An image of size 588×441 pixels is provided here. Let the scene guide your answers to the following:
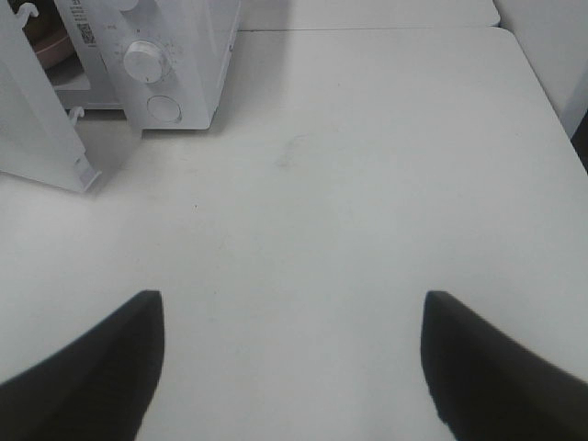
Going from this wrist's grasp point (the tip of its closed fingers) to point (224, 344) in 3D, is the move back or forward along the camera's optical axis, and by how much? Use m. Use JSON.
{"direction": "forward", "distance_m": 0.253}

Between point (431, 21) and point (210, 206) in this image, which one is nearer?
point (210, 206)

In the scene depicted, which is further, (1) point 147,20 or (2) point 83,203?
(2) point 83,203

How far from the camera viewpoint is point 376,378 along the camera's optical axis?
350 millimetres

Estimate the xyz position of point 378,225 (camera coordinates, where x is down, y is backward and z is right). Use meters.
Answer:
(0.022, -0.446, 0.083)

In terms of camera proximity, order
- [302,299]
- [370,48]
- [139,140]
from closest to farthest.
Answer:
1. [302,299]
2. [139,140]
3. [370,48]

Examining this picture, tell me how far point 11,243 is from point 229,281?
0.725ft

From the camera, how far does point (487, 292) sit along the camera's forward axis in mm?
395

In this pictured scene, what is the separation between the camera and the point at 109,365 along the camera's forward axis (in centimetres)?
8.5

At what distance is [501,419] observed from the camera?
83 millimetres

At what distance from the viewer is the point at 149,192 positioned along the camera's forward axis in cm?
48.6

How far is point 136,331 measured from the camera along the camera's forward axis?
9.7cm

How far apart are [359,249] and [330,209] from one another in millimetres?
56

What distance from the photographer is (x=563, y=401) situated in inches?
2.79

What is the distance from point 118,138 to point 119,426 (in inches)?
19.71

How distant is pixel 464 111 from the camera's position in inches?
21.84

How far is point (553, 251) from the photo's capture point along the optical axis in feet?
1.379

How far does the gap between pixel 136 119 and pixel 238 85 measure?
0.147 m

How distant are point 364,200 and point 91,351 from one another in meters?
0.399

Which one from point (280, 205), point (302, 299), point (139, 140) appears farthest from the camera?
point (139, 140)

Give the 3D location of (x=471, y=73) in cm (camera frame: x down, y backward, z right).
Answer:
(-16.9, -60.4, 23.2)

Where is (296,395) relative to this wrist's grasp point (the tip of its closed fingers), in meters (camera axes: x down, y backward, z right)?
(0.113, -0.224, 0.002)

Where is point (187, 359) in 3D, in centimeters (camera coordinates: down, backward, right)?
(12.5, -36.7, -8.4)

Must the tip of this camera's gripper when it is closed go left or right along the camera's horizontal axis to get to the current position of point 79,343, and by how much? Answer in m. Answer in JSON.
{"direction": "left", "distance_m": 0.040}

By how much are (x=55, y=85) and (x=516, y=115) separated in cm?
52.4

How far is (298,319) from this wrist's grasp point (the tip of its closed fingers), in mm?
272

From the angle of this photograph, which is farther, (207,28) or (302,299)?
(207,28)
